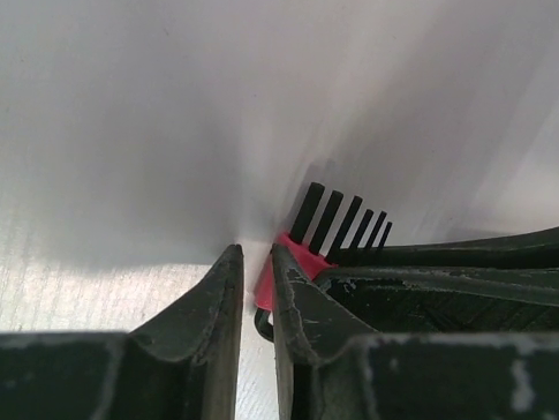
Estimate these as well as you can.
Relative to the camera, the point at (246, 414) sits at a depth of nineteen centimetres.
The estimated depth of the point at (249, 172) from the camera is fourteen centimetres.
In the depth comparison of the point at (9, 118) and the point at (397, 247), the closer one is the point at (9, 118).
Relative to the point at (497, 305), the point at (292, 163) is further back by two centimetres.
By my estimate, the point at (65, 171) is eleven centimetres from the camera.
Going straight from the point at (246, 414) to the point at (65, 171) covers thirteen centimetres.
